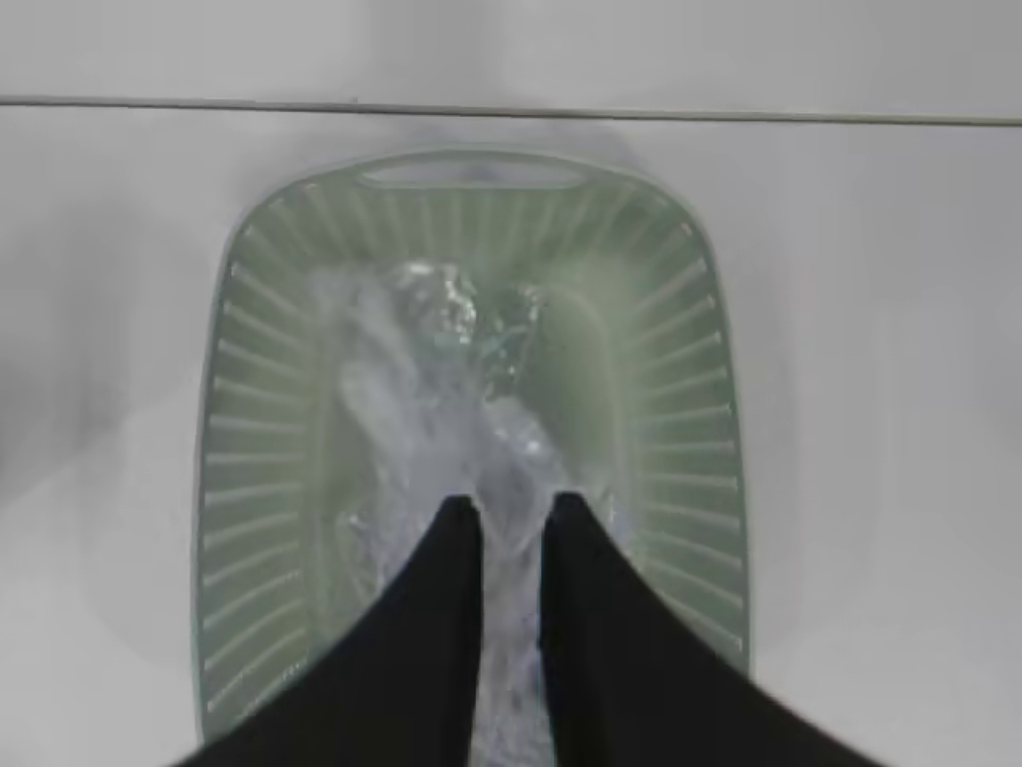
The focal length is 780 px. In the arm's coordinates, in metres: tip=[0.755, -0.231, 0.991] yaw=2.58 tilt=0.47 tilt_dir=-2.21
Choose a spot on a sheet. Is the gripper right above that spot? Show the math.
Sheet: at (433, 360)
Spot straight below the gripper: (476, 439)
Error right in the image ≈ -0.017 m
Error up in the image ≈ 0.032 m
Image right, in the arm's axes = (cos(yaw), sin(yaw)) = (cos(2.58), sin(2.58)) = (-0.846, 0.533)
Image up, in the arm's axes = (-sin(yaw), cos(yaw)) = (-0.533, -0.846)
Move = error right × image right + error up × image up = -0.017 × (-0.846, 0.533) + 0.032 × (-0.533, -0.846) = (-0.003, -0.036) m
Target = tip + move = (0.755, -0.231) + (-0.003, -0.036) = (0.752, -0.267) m
Distance to move = √((-0.003)² + (-0.036)²) = 0.036 m
Lined up (within 0.02 m)? 0.036 ≥ 0.02, so no
